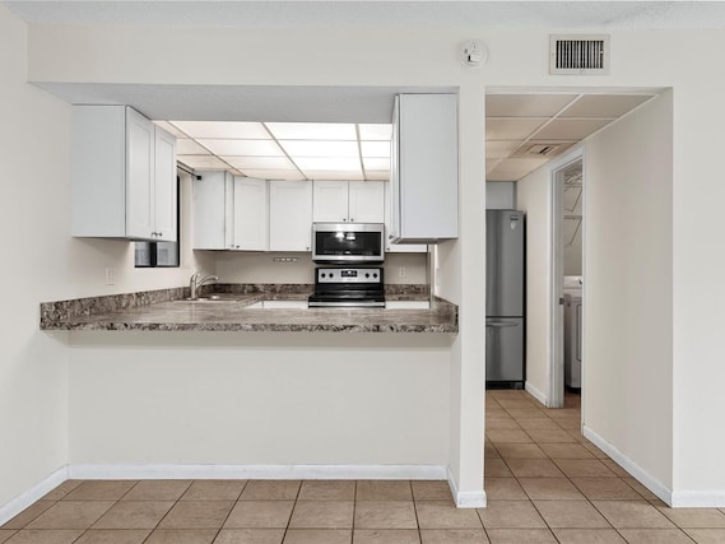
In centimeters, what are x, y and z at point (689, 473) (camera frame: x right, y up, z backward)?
(160, -98, -260)

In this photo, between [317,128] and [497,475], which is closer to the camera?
[497,475]

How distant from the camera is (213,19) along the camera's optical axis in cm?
255

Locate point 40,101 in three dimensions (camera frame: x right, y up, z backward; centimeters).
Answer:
(-159, 84, -272)

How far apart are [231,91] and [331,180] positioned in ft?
9.48

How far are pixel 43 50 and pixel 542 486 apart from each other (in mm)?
3338

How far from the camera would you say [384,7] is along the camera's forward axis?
2.41m

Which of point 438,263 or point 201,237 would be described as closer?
point 438,263

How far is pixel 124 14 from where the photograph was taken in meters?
2.53

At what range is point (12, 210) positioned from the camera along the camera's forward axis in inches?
99.2

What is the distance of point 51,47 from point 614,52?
2.70m

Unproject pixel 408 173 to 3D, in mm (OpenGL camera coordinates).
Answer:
(232, 494, -2719)

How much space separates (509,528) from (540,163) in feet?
10.2

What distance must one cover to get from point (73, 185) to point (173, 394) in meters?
1.25

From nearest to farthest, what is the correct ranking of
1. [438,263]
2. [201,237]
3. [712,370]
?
[712,370] < [438,263] < [201,237]

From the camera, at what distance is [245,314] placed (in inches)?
122

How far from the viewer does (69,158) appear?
2947mm

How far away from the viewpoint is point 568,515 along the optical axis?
2540mm

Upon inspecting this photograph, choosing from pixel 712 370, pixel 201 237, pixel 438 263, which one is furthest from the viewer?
pixel 201 237

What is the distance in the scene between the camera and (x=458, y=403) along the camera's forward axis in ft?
8.81

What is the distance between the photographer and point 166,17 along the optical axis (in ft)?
8.31

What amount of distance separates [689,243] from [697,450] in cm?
101

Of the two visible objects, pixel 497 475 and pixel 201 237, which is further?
pixel 201 237
